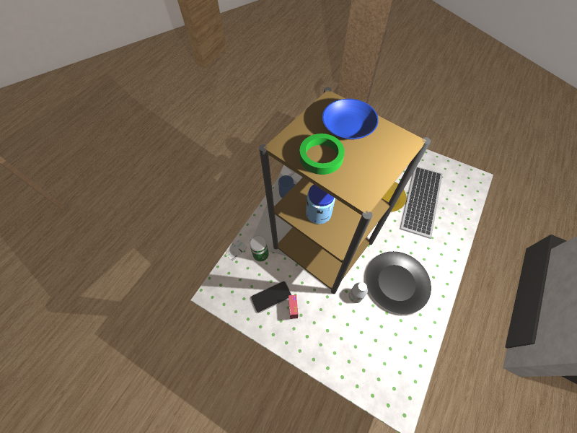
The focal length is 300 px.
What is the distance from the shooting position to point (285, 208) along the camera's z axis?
1000mm

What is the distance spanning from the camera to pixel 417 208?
52.94 inches

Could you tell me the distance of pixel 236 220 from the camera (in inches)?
94.71

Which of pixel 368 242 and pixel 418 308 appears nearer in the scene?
pixel 418 308

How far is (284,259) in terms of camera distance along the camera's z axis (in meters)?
1.253

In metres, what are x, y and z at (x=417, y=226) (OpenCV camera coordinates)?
(0.556, 0.042, 1.299)

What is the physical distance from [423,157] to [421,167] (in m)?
0.065

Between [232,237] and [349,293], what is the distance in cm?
135.2

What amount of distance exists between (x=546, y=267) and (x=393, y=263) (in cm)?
139.9

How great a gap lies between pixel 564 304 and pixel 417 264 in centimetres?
109.4

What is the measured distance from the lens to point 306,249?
1.254 metres

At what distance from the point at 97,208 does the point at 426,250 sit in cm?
247.0

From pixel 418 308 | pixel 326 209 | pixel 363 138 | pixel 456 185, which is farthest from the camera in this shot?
pixel 456 185

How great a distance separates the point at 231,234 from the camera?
2.345 meters

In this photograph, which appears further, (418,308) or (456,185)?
(456,185)

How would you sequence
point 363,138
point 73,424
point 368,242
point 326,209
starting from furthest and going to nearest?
1. point 73,424
2. point 368,242
3. point 326,209
4. point 363,138

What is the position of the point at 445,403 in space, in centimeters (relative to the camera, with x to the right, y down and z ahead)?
(93.1, 110.6, 179.6)

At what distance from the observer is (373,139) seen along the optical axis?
0.743 m

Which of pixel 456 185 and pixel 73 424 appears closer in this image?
pixel 456 185

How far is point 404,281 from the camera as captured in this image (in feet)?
3.931

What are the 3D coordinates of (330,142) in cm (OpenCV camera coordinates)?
(10.0, -17.6, 71.9)

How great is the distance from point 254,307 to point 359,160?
28.11 inches

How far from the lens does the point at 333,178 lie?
27.11 inches
